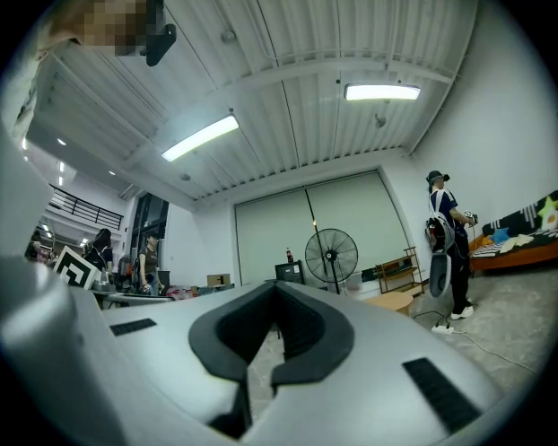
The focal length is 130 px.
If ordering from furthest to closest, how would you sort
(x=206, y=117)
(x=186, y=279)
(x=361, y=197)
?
(x=186, y=279)
(x=361, y=197)
(x=206, y=117)

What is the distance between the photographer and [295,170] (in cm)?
271.2

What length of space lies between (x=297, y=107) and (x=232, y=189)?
7.059 ft

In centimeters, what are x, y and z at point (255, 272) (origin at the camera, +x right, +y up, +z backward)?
(-47.9, -100.3, -264.5)

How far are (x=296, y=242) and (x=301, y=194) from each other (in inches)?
40.96

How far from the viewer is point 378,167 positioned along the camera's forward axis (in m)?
2.451

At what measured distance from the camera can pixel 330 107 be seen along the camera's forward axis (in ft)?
4.777

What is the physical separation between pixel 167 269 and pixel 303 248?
11.886 feet

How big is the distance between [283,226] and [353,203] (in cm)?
152.2

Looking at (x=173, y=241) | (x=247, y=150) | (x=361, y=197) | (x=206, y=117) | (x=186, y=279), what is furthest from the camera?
(x=173, y=241)

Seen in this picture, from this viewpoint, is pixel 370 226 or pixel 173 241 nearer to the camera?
pixel 370 226

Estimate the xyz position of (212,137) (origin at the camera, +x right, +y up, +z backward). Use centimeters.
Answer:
(-78.5, 99.2, -131.8)

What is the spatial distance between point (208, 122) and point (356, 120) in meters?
2.238

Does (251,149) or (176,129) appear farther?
(251,149)

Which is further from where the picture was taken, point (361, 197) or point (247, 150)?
point (361, 197)

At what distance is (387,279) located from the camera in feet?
5.415

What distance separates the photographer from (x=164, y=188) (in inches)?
88.49

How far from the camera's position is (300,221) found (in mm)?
2695

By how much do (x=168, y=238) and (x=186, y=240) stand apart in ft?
2.777

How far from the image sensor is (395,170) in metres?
2.232

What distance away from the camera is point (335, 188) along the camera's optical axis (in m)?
2.691

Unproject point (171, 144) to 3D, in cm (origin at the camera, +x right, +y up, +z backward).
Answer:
(-163.0, 117.9, -153.3)

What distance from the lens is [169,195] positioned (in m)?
2.364
